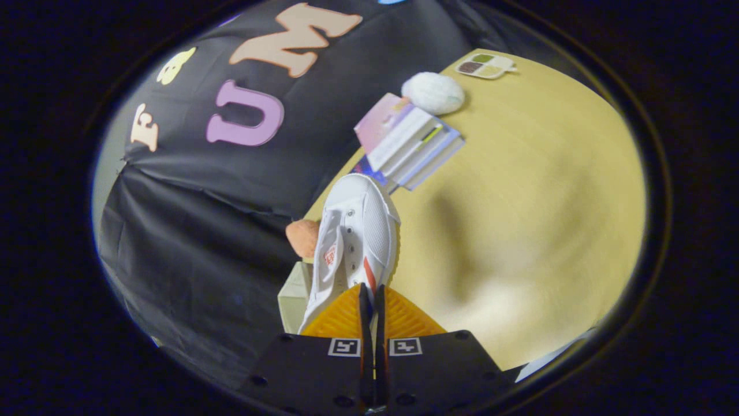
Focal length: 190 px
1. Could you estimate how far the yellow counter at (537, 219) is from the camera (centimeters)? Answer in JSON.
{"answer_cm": 19.6}
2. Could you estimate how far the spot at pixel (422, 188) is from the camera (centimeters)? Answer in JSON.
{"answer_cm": 37.0}
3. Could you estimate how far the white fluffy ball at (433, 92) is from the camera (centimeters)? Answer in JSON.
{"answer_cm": 29.2}
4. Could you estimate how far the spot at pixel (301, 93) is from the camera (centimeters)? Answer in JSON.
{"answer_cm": 47.0}
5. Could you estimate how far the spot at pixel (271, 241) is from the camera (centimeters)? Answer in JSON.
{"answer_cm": 78.9}
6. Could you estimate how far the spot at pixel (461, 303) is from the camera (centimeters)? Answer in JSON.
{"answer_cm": 25.0}
